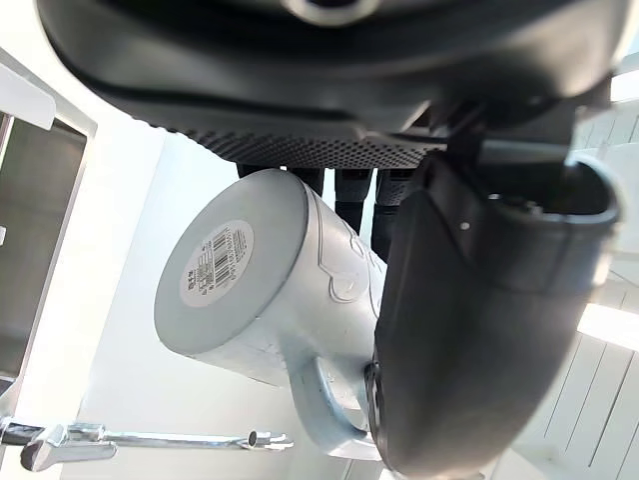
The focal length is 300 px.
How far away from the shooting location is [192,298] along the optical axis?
0.294ft

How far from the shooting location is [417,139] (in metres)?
0.064

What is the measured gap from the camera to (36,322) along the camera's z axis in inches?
16.79

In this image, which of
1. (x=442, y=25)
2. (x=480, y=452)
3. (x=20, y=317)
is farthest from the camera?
(x=20, y=317)

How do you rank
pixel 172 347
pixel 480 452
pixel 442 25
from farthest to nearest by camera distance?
1. pixel 172 347
2. pixel 480 452
3. pixel 442 25

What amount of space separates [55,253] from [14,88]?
0.909 feet

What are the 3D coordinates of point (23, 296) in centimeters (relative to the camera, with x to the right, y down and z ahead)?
(-43.4, 6.1, 41.1)

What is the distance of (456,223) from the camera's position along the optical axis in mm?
48

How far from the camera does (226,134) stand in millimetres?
67

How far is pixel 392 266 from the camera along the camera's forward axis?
0.061m

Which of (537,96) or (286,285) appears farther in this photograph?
(286,285)

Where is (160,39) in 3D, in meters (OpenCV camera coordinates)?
(-0.024, -0.029, 0.041)

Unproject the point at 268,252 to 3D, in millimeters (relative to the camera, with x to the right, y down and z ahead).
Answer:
(-18, 0, 80)

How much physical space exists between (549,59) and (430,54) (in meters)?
0.016

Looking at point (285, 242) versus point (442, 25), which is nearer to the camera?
point (442, 25)

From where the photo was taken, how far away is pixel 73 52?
0.044 metres

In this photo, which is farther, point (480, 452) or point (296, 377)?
point (296, 377)

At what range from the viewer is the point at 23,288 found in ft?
1.341

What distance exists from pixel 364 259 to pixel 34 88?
35.5 cm

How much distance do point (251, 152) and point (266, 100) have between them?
37 mm

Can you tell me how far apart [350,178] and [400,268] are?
0.077m

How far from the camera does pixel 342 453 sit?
0.292 ft

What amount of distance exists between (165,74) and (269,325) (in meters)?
0.054
